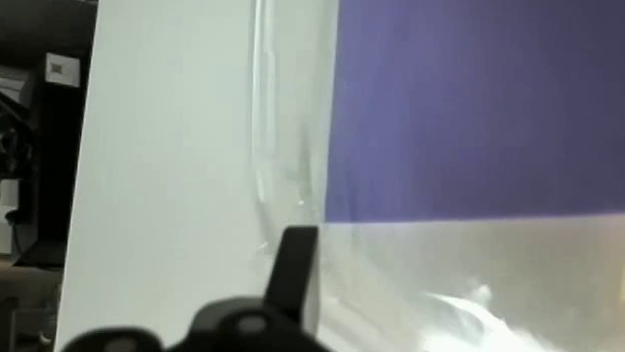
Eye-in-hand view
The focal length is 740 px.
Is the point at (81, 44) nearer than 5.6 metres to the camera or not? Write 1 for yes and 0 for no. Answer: 1
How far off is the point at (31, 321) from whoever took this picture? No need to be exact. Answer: ~212 centimetres
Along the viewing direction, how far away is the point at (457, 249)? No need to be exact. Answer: ~24 centimetres
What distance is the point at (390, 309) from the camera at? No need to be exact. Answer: ~26 centimetres
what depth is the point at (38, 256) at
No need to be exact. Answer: ~171 centimetres
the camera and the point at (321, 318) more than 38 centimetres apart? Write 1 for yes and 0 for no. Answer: 0
